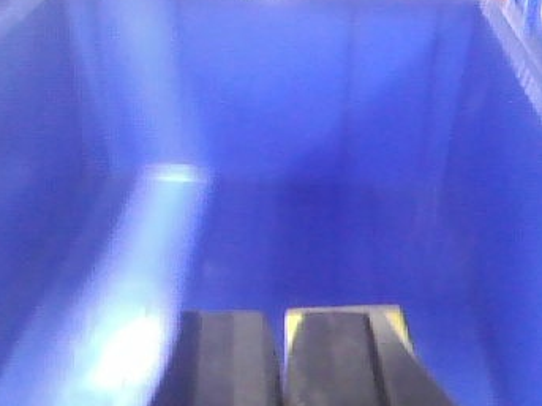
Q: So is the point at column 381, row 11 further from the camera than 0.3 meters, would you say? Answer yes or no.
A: yes
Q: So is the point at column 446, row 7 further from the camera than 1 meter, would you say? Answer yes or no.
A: no
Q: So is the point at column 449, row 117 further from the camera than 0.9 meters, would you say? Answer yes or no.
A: no
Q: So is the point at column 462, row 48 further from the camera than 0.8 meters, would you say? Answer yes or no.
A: no
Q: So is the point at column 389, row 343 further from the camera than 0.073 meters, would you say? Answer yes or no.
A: yes
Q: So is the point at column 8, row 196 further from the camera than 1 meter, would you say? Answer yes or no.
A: no
